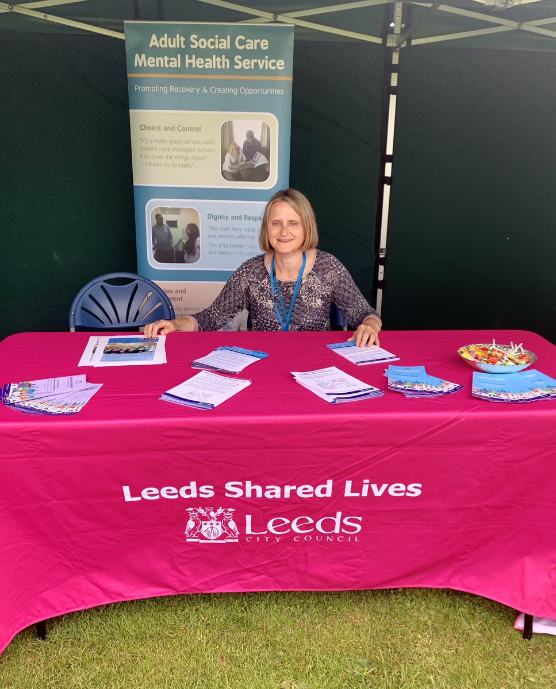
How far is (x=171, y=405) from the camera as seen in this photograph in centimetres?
138

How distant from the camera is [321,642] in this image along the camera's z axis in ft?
4.93

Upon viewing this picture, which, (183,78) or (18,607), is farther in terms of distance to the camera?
(183,78)

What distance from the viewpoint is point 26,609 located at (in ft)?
4.53

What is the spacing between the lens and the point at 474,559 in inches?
58.8

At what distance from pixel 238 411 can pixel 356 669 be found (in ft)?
2.54

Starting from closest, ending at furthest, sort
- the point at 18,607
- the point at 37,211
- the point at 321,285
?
1. the point at 18,607
2. the point at 321,285
3. the point at 37,211

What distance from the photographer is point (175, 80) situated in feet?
9.84

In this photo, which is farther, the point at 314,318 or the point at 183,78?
the point at 183,78

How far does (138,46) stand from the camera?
2.93 metres

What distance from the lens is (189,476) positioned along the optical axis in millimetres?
1358

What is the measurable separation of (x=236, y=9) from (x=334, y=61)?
710mm

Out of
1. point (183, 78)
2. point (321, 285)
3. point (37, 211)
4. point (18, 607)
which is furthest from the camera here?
point (37, 211)

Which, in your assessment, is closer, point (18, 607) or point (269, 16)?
point (18, 607)

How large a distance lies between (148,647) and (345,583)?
0.58 m

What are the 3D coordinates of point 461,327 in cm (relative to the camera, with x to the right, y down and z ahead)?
(144, -13, 411)

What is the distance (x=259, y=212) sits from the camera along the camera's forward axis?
3.21 m

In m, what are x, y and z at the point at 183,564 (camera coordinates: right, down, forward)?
(-0.26, 0.61, 1.46)

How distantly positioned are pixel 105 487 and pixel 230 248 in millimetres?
2176

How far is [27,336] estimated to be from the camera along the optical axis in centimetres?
197

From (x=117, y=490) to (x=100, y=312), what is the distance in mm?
1247

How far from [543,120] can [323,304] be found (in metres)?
2.52

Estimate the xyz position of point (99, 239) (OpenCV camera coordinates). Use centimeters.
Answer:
(-127, -75, 374)
